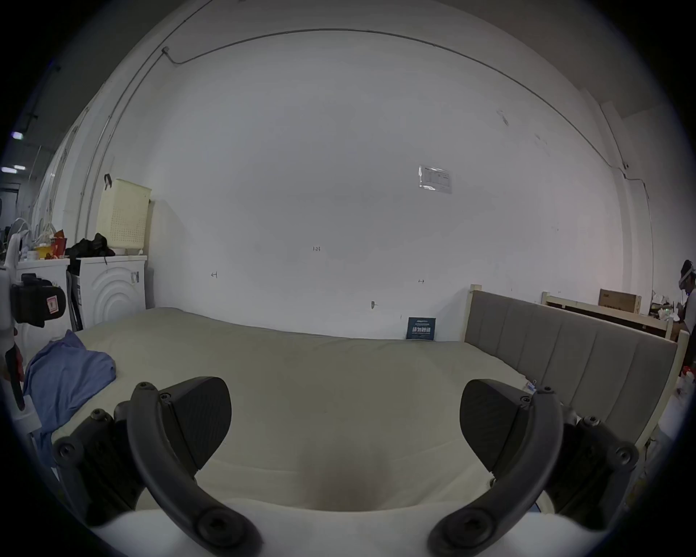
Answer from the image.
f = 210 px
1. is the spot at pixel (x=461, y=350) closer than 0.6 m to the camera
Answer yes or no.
No.
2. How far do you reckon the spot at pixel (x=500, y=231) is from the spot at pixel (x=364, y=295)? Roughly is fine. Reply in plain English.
I get 1.04 m.
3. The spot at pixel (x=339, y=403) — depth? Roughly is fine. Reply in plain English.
Maybe 0.51 m.
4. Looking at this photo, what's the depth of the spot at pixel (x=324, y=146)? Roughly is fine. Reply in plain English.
Close to 1.06 m.
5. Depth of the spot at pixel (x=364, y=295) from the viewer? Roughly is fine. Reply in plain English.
1.13 m, roughly.
